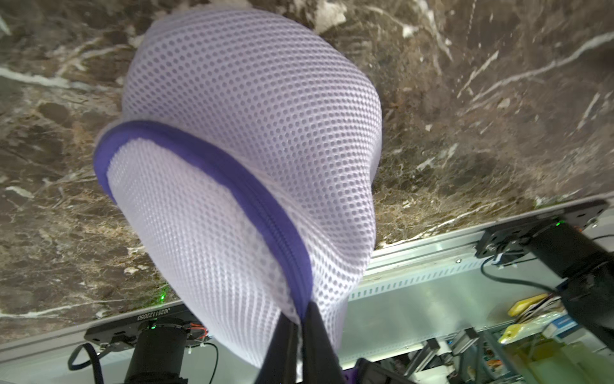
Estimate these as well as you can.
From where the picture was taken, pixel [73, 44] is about 12.4 cm away.
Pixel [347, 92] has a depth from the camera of 12.7 cm.
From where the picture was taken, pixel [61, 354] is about 33.1 cm away.
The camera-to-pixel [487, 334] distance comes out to 67.0 cm.
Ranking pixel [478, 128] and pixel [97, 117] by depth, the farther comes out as pixel [478, 128].
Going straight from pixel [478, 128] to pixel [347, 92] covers 17.0 cm.
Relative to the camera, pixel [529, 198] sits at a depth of 30.1 cm.
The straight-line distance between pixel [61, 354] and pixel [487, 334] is 103.1 cm.
